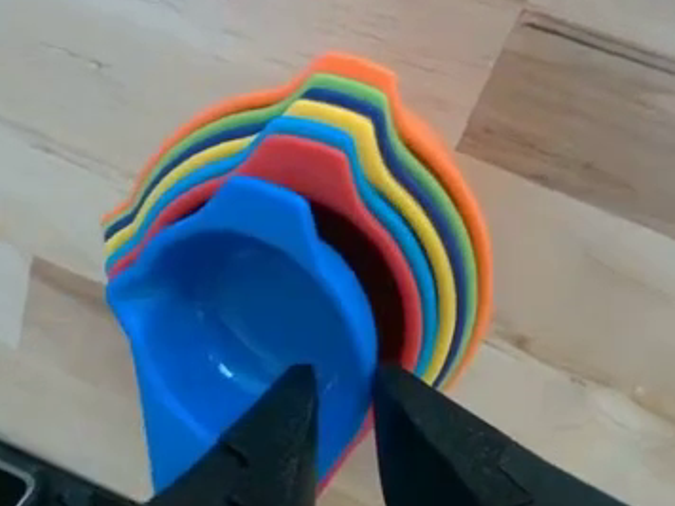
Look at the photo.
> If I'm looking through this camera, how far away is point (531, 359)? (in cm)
19.6 centimetres.
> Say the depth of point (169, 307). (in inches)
5.0 inches.
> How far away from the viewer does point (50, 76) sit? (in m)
0.187 metres.
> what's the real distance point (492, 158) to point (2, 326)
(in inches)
7.4 inches.
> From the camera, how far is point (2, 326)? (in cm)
22.7 centimetres.
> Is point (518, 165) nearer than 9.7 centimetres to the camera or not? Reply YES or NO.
NO.
